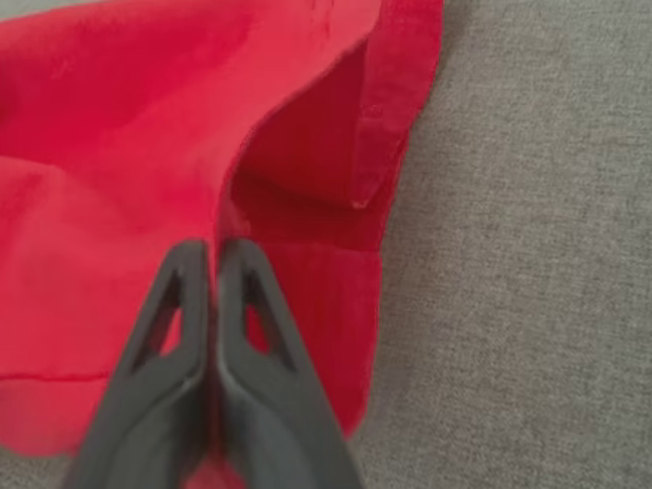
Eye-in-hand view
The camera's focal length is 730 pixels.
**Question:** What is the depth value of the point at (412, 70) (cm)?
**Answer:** The camera is 23.4 centimetres from the point at (412, 70).

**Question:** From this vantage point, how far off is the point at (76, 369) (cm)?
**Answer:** Close to 15.8 centimetres.

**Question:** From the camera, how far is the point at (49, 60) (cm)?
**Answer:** Roughly 19.3 centimetres from the viewpoint.

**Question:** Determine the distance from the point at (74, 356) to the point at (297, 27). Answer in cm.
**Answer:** It comes to 10.0 centimetres.

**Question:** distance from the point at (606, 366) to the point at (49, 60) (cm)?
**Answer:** The distance is about 16.3 centimetres.

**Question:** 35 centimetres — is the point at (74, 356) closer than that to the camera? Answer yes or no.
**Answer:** Yes

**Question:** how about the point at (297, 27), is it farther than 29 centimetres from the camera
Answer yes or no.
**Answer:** No

